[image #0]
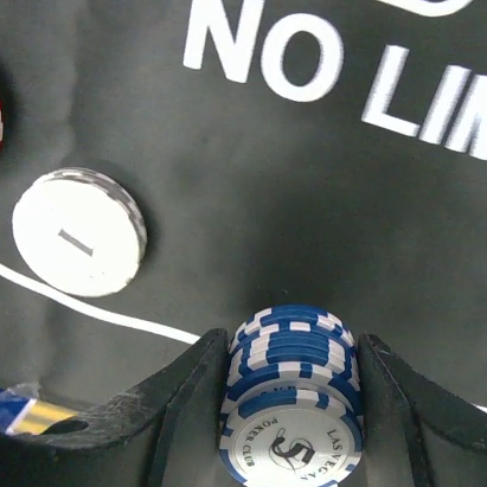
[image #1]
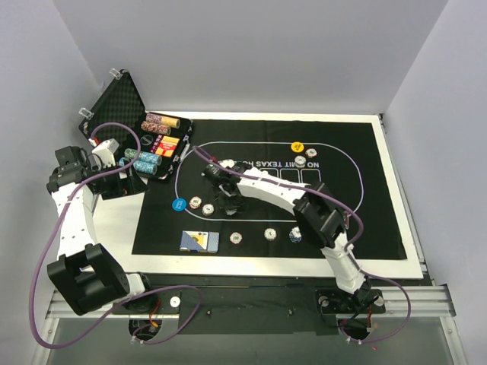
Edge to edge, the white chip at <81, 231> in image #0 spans 0.040 metres.
